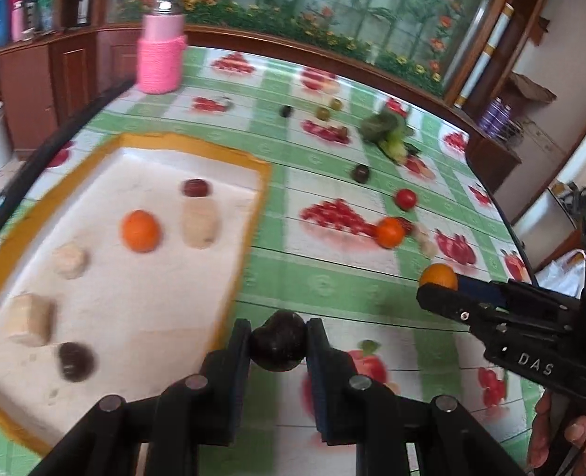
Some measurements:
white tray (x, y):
(168,295)
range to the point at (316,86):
0.567 metres
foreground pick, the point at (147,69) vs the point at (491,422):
The point at (491,422)
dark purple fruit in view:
1
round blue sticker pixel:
Not in the image
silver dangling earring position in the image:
No silver dangling earring in this image
